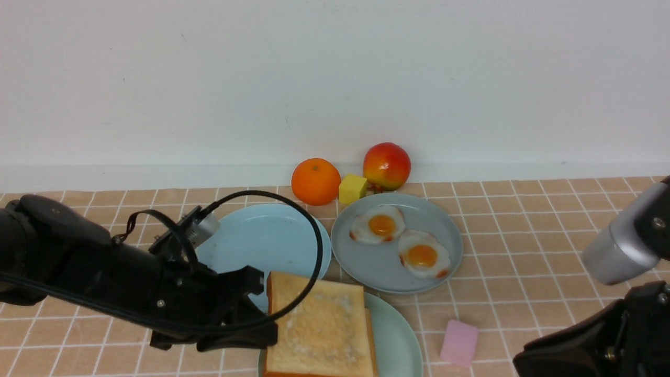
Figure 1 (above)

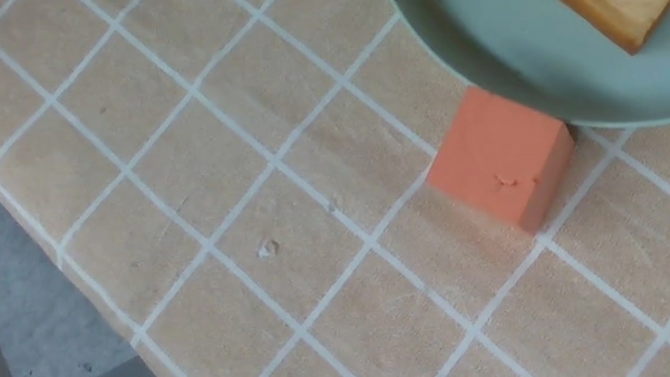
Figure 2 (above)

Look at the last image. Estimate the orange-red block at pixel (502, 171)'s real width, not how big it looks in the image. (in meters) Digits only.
0.043
